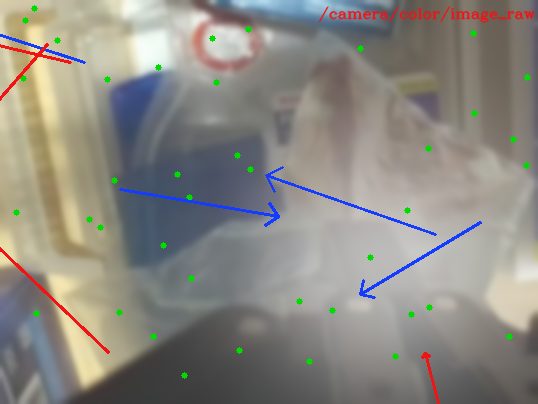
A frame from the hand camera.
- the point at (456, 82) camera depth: 0.32m
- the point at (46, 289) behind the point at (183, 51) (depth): 0.06m
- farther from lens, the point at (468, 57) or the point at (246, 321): the point at (468, 57)
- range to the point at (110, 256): 0.37m
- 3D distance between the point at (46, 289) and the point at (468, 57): 0.26m
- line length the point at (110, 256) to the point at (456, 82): 0.18m
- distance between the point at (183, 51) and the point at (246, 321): 0.27m
